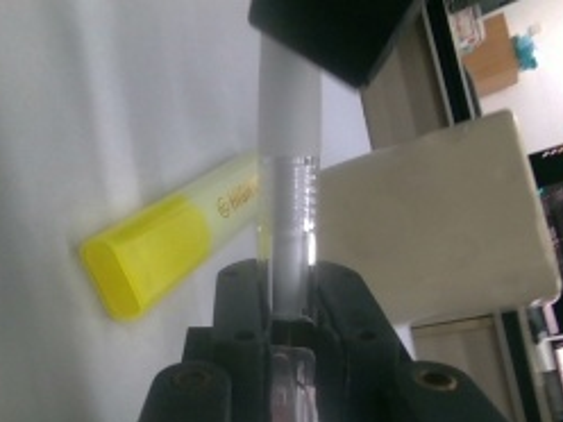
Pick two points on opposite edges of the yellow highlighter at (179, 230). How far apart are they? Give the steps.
Physical span ≈ 2.2 cm
Endpoints: (162, 200), (198, 263)
Span in pixels = √((198 - 162)² + (263 - 200)²) = 73 px
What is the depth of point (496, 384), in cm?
139.9
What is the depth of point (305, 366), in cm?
8.7
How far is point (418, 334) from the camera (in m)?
1.50
